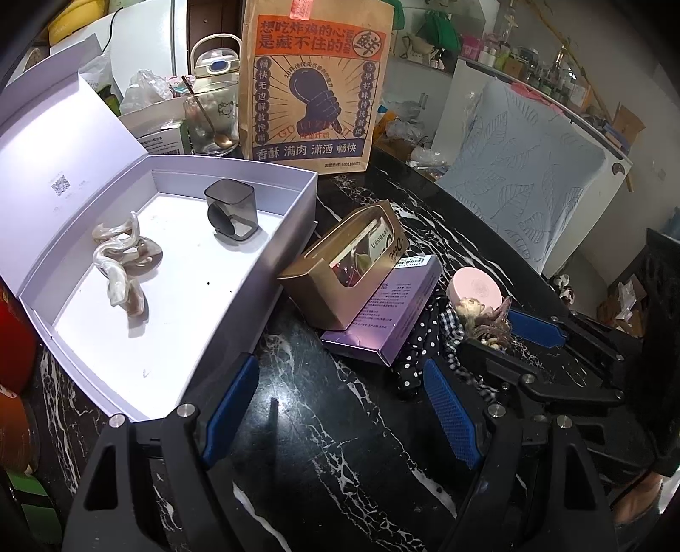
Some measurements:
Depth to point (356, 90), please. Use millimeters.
227 mm

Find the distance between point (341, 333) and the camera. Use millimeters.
162 mm

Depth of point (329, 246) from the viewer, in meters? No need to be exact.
0.17 m

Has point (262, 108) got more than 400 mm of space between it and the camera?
no

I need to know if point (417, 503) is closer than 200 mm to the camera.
yes

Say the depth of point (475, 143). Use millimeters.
635 mm

